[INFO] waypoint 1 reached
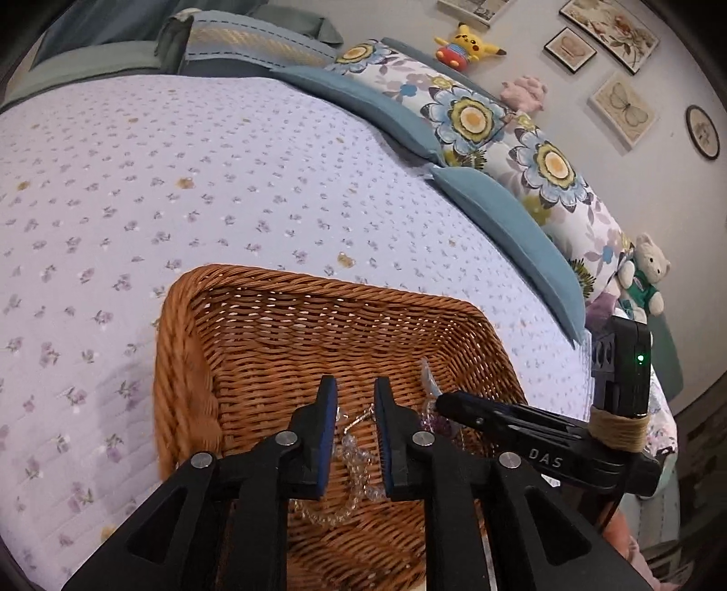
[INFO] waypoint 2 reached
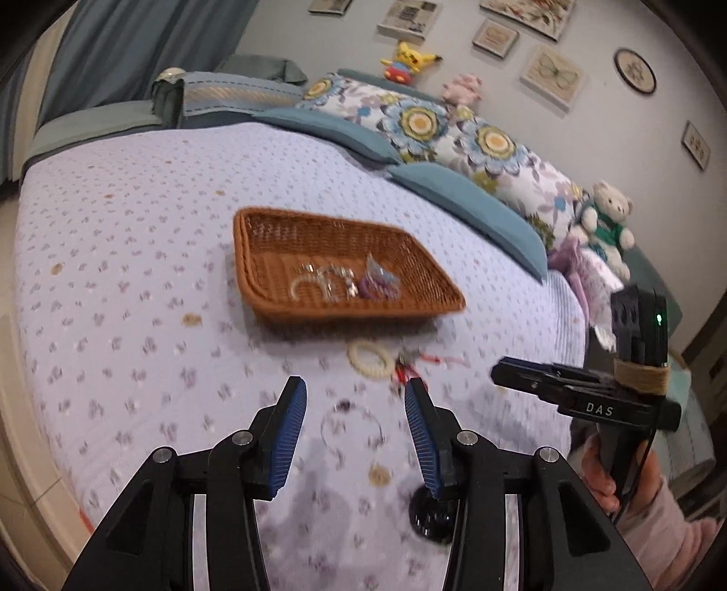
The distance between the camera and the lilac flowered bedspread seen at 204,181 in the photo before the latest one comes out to 26.5 centimetres.
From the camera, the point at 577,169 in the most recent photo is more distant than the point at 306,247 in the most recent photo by 51.3 centimetres.
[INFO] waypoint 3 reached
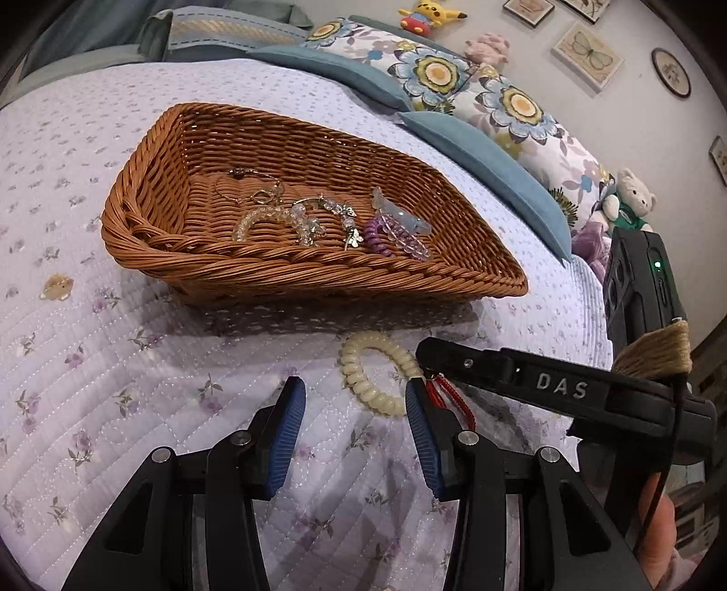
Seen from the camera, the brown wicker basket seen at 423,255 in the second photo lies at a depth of 42.9 centimetres.
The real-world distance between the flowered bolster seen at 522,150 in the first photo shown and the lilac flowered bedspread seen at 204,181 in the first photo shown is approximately 93.5 centimetres.
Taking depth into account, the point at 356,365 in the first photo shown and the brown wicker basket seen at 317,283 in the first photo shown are 7.8 centimetres apart.
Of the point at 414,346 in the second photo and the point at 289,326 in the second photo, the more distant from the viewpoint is the point at 414,346 in the second photo.
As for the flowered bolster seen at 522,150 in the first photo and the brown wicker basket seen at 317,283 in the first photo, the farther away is the flowered bolster.
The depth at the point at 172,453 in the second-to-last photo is 6.4 centimetres.
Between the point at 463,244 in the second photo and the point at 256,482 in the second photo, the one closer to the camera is the point at 256,482 in the second photo.
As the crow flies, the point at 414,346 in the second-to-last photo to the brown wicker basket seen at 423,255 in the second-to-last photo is 15.6 centimetres.
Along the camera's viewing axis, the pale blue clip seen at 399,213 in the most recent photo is 22.9 centimetres out.
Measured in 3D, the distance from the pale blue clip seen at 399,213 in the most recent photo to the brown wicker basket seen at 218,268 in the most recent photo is 18.4 centimetres.
